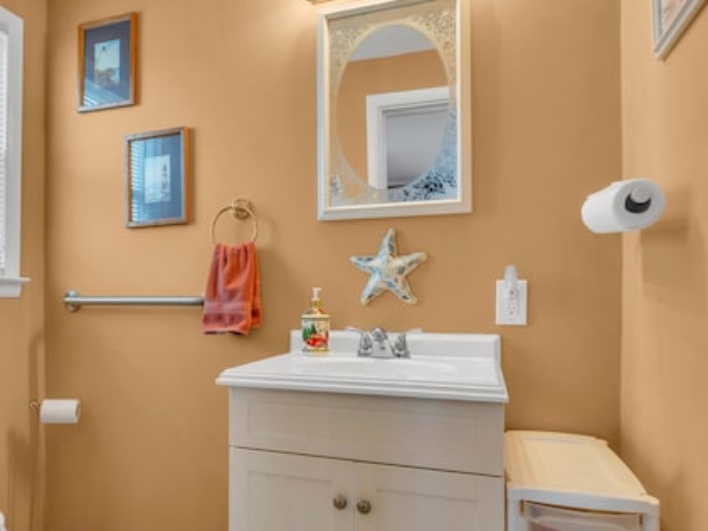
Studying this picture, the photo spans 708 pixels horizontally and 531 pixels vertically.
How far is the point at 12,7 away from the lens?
6.20 feet

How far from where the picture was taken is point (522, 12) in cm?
156

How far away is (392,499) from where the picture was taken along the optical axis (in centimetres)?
108

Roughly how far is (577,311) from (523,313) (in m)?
0.14

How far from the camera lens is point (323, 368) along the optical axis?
1.37 metres

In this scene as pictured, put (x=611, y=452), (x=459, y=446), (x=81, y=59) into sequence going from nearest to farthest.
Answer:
1. (x=459, y=446)
2. (x=611, y=452)
3. (x=81, y=59)

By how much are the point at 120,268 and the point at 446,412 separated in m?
1.44

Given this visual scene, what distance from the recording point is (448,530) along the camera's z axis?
105cm

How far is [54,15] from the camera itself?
2.05 metres

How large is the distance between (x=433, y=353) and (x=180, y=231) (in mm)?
1042

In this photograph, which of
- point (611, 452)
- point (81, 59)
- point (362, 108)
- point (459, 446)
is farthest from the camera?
point (81, 59)

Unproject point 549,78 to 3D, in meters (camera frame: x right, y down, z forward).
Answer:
(0.57, -0.55, 1.54)

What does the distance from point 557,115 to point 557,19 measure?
0.28 metres

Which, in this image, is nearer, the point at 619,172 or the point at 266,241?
the point at 619,172

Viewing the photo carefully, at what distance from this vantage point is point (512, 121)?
155cm

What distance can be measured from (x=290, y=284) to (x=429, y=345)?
527mm

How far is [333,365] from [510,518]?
23.9 inches

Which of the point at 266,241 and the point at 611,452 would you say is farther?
the point at 266,241

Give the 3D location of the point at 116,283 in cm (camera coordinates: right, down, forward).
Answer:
(-96, 7, 189)

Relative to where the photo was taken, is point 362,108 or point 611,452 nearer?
point 611,452

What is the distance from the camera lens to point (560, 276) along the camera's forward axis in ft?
4.89

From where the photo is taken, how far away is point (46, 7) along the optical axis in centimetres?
205

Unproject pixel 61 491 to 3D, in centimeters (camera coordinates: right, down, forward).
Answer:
(-123, 95, 189)
